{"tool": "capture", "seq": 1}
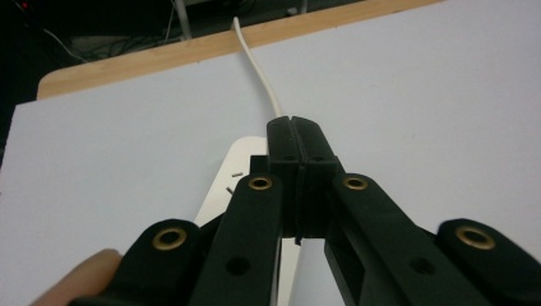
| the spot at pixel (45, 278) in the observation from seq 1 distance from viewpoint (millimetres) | 185 |
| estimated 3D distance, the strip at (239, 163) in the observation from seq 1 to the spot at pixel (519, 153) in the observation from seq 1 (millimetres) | 246 |
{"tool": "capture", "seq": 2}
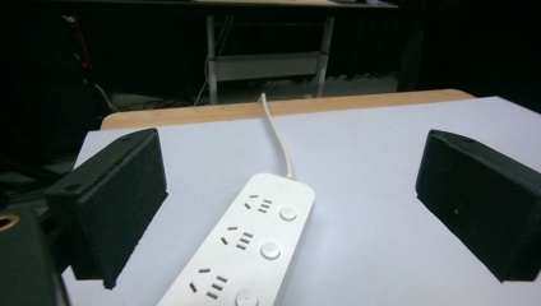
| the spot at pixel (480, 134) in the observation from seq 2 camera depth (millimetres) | 467 |
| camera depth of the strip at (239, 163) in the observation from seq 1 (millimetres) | 206 |
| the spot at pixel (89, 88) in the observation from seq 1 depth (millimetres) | 362 |
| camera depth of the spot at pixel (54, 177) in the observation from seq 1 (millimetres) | 241 |
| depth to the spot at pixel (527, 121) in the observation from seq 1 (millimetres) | 268 |
